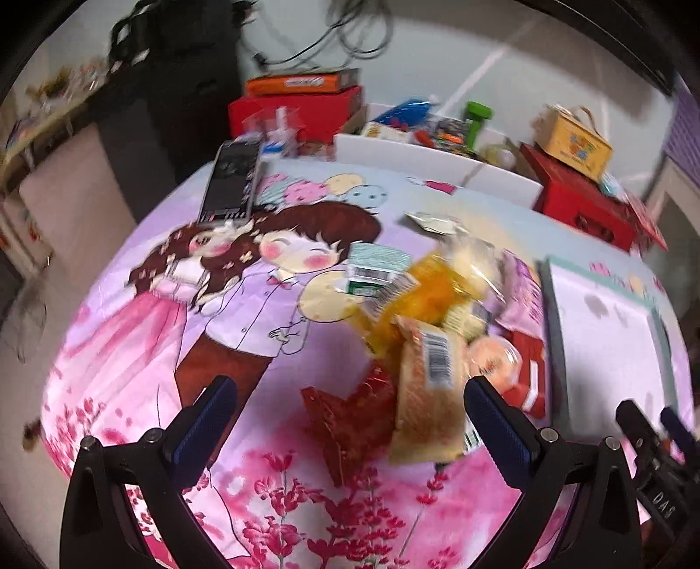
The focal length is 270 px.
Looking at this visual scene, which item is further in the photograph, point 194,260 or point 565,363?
point 194,260

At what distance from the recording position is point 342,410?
166 mm

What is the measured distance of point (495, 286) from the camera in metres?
0.244

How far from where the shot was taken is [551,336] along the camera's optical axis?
237 millimetres

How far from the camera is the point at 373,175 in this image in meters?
0.403

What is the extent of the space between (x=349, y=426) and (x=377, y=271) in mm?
145

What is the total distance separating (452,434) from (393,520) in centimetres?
8.6

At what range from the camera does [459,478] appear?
0.167 meters

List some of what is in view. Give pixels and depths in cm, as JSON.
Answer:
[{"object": "red foil packet", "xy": [350, 416], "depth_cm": 16.2}, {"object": "yellow bag", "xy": [431, 289], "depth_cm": 20.3}, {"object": "phone", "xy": [232, 179], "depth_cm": 33.8}, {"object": "round jelly cup", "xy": [494, 359], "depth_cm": 19.3}, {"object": "cartoon-print tablecloth", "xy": [144, 341], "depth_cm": 22.3}, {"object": "tan barcoded packet", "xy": [426, 394], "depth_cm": 15.6}]

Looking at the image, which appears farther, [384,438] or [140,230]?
[140,230]

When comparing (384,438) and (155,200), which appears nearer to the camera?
(384,438)

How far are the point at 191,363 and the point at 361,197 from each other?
1.001 ft

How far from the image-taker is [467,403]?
0.337 ft

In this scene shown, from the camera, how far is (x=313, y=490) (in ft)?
0.534

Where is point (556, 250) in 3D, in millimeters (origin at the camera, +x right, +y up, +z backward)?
(336, 83, -334)

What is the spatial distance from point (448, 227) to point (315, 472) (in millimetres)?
284

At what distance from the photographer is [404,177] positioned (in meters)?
0.406

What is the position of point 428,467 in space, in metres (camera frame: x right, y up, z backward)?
(0.062, -0.129, -0.174)
